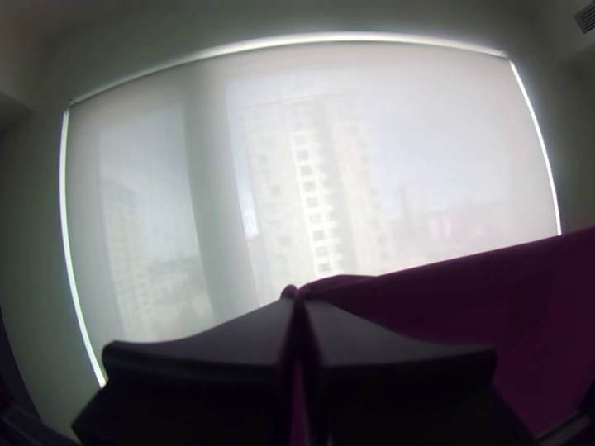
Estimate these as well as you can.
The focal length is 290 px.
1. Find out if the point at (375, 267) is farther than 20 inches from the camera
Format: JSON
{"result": true}
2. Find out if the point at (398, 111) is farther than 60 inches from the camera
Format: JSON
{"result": false}
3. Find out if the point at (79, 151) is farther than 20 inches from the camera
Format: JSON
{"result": true}
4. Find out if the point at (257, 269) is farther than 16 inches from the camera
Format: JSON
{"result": true}
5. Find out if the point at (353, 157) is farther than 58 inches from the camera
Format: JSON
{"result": false}
